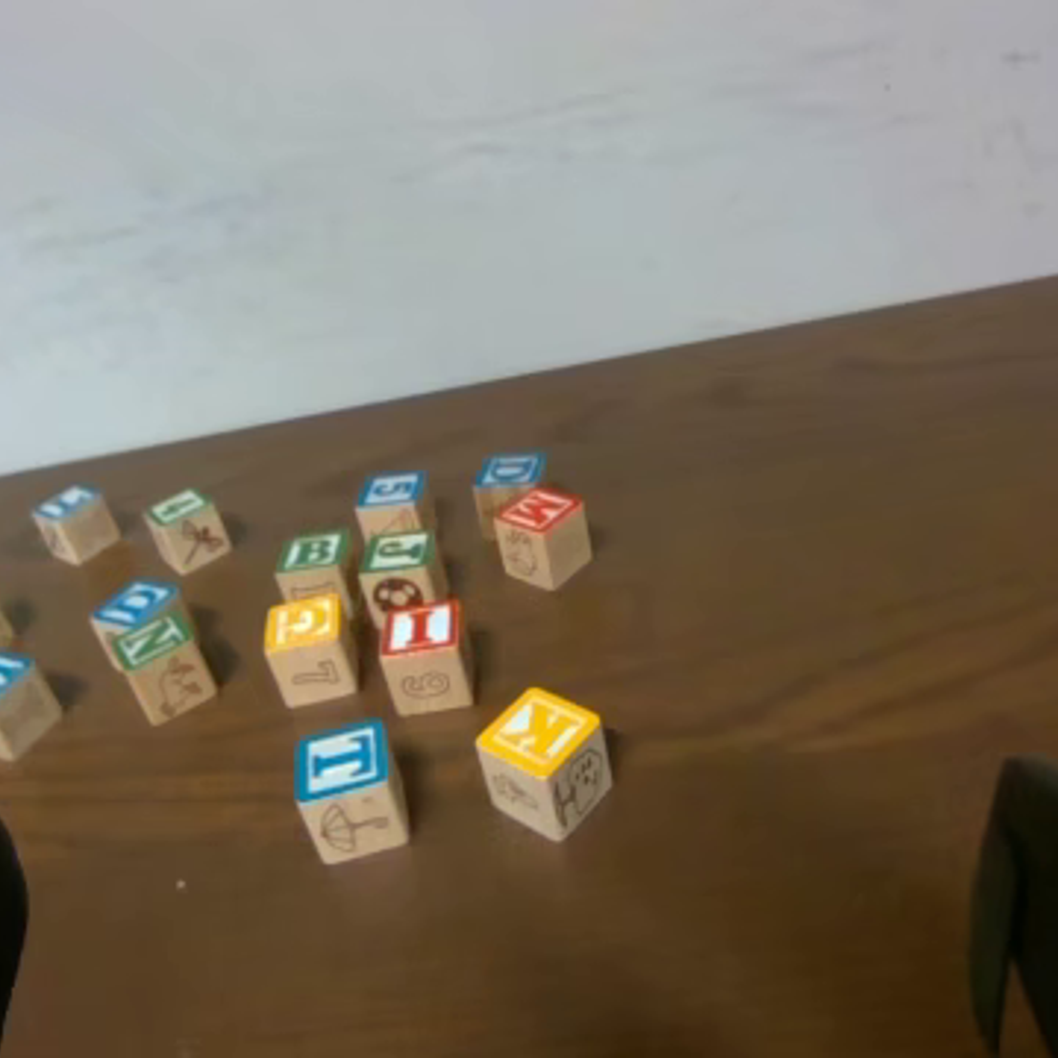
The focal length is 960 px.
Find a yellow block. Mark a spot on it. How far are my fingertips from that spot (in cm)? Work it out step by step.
Where the fingertips would meet: at (471, 875), depth: about 9.5 cm
Yellow block: at (536, 733), depth: about 30.3 cm
Forward = object depth - fingertip depth = 30.3 - 9.5 = 20.8 cm
Right of the fingertips: about 2.0 cm
Down from the fingertips: about 3.1 cm
Total distance = sqrt(forward^2 + right^2 + down^2) = sqrt(20.8^2 + 2.0^2 + 3.1^2) = 21.1 cm
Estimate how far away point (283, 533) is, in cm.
51.0
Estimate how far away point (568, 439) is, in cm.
53.4
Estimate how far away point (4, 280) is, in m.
0.594
